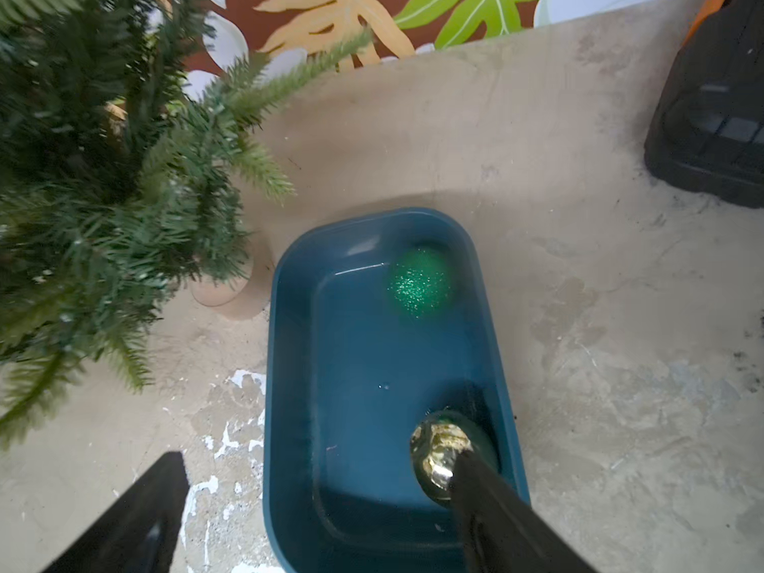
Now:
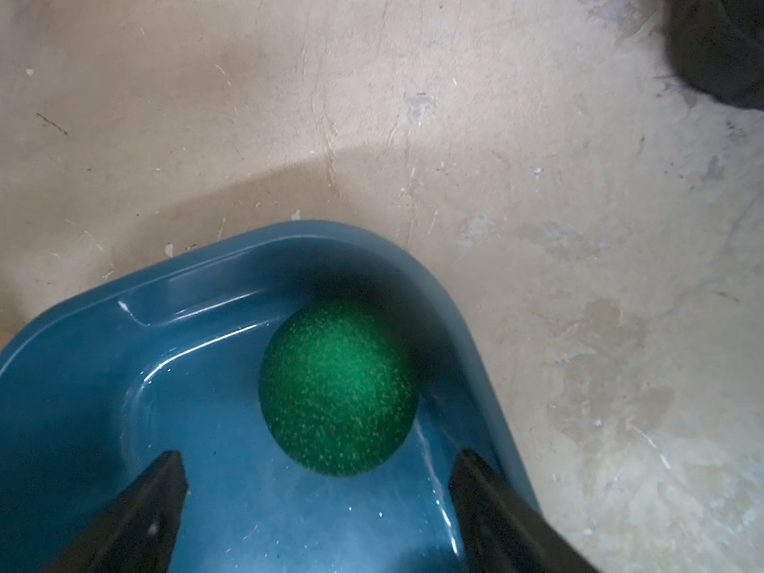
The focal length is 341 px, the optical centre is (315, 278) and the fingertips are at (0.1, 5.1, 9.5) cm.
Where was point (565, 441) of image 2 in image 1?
[538, 344]
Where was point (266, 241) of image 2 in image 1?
[398, 213]
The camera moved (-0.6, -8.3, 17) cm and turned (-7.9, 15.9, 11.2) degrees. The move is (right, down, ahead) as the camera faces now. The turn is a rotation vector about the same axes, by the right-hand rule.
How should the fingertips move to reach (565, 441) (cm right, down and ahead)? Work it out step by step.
Match in image 1: (538, 344)
Lens distortion: small
Without the rotation = (538, 344) rotated by (7.9, -15.9, -11.2) degrees = (423, 261)
Disparity in y = 261 - 441 = -180 px
Pixels from centre = 261 - 278 = -17 px
Depth = (focal length × move down - pixels from centre × move ahead) / disparity = (341 × (-8.3) - (-17) × 17) / (-180) = (-2830.3 - (-289)) / (-180) = -2541.3 / (-180) = 14.1 cm
Right of the camera ≈ 10.4 cm
Down from the camera ≈ 6.3 cm
From the fingertips = (right, down, depth) - fingertips = (10.4, 6.3, 14.1) - (0.1, 5.1, 9.5) = (10.3, 1.2, 4.6) cm
Is that point where the fingertips would close? no
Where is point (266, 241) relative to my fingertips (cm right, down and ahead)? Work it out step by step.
Match in image 1: (398, 213)
Lens distortion: small, but non-square pixels can throw off triangulation
Estimated depth ≈ 11.1 cm
Right of the camera = (x - centre x) × depth / focal length = (266 - 315) × 11.1 / 341 = -1.6 cm
Down from the camera = (y - centre y) × depth / focal length = (241 - 278) × 11.1 / 341 = -1.2 cm
From the fingertips = (right, down, depth) - fingertips = (-1.6, -1.2, 11.1) - (0.1, 5.1, 9.5) = (-1.7, -6.3, 1.6) cm
Is that point where the fingertips would close? no
